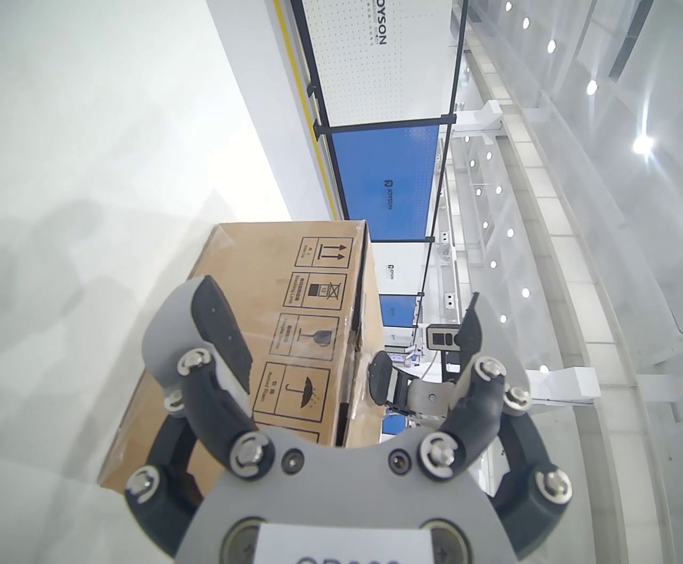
1. how far is it pixel (447, 306) to pixel (215, 429)
(Unit: meters)
7.38
2. am i right that pixel (598, 230) is further from camera than pixel (89, 252)
yes
3. What's the depth to pixel (518, 455)? (Unit: meters)
0.07
